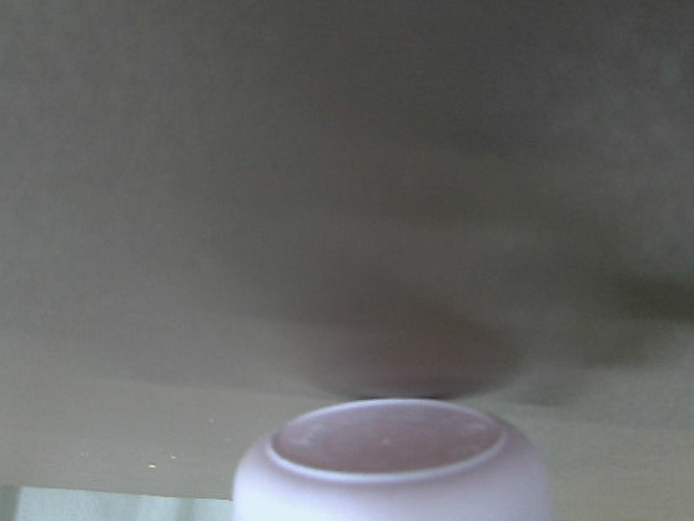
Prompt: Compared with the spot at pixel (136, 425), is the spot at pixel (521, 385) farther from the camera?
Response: no

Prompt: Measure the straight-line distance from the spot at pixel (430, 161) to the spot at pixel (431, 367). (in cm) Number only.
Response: 7.7

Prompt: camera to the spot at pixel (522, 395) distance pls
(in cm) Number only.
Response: 14.8

